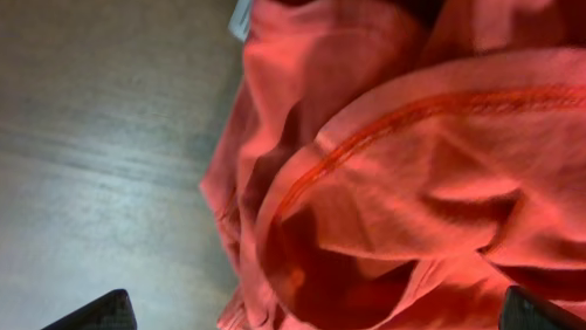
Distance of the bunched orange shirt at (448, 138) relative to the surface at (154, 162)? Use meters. 0.141
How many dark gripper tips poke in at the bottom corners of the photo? Two
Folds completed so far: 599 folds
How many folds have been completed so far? So far, 599 folds have been completed.
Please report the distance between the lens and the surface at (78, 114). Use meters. 0.184
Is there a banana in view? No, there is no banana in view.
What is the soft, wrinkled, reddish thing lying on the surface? A crumpled piece of fabric
